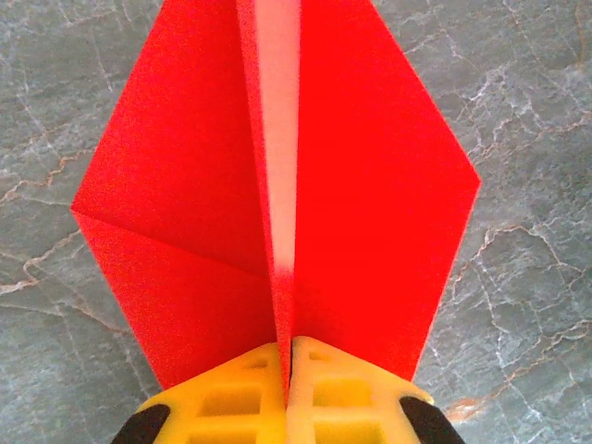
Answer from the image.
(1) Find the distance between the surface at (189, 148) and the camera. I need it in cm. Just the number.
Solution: 9.2
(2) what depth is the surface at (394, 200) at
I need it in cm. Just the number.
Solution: 9.4
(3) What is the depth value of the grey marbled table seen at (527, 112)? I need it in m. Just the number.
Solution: 0.110
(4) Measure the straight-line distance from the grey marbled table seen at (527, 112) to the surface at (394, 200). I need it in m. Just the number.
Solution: 0.056
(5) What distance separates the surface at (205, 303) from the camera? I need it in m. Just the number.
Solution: 0.093
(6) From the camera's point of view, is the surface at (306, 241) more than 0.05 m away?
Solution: Yes.
